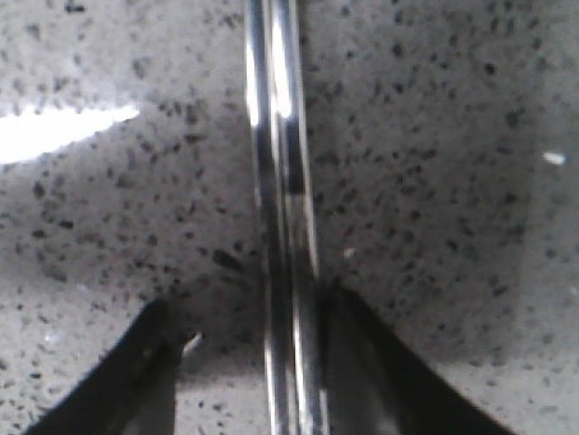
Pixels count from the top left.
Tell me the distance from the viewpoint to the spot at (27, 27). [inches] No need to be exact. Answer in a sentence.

The estimated depth of the spot at (27, 27) from the camera is 4 inches.

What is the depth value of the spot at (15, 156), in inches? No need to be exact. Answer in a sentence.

As far as I can tell, the spot at (15, 156) is 4 inches from the camera.

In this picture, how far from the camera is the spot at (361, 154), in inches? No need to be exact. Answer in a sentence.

Looking through the camera, the spot at (361, 154) is about 4 inches away.

